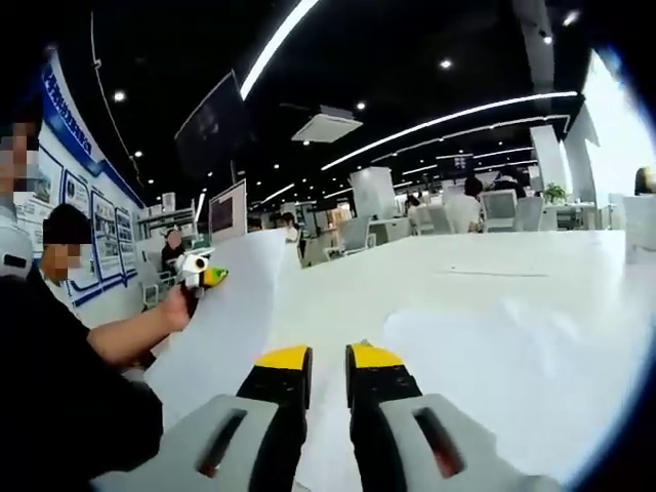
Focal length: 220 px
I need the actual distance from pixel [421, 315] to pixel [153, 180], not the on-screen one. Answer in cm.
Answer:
roughly 562.6 centimeters
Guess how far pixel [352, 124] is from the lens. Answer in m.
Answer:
Pixel [352, 124] sits about 3.150 meters away.
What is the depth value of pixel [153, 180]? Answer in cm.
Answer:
Approximately 361.0 centimeters.
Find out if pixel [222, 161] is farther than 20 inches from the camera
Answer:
Yep
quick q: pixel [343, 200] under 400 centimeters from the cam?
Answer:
Nope
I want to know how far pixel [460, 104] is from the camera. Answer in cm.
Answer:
I'd say 282.8 centimeters.
